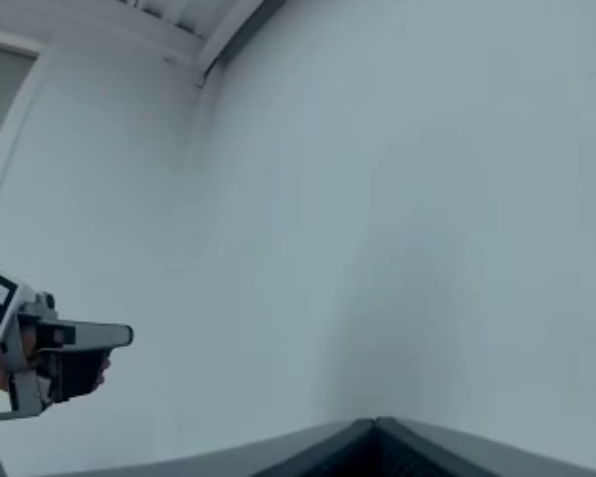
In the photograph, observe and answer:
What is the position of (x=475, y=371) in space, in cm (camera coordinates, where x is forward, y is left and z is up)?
(33.5, -25.7, -19.5)

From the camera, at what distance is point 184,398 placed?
1.231 m

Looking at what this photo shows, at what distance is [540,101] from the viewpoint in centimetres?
34.4

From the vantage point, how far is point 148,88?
1698 mm

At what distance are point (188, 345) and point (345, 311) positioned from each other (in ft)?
3.148

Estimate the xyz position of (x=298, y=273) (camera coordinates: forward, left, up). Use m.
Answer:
(0.727, 0.001, -0.088)

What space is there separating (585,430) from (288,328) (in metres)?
0.647

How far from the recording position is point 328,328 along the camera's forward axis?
1.978ft

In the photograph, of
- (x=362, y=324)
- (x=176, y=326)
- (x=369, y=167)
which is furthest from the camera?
(x=176, y=326)

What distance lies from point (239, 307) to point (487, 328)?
757 mm

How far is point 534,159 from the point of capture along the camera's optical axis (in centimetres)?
33.8

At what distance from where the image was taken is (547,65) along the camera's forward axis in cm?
34.1

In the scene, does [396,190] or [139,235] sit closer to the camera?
[396,190]

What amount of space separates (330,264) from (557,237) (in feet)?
1.487

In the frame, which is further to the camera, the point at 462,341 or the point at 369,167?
the point at 369,167

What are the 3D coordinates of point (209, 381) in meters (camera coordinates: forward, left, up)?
(1.025, 0.361, -0.529)

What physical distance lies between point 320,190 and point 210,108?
1.404 metres

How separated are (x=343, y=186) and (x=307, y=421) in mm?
560

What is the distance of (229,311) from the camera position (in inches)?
38.33

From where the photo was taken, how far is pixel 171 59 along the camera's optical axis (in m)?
1.810

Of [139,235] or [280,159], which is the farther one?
[139,235]

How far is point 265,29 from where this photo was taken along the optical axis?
1484 mm

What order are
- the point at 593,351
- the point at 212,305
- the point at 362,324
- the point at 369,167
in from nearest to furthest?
1. the point at 593,351
2. the point at 362,324
3. the point at 369,167
4. the point at 212,305
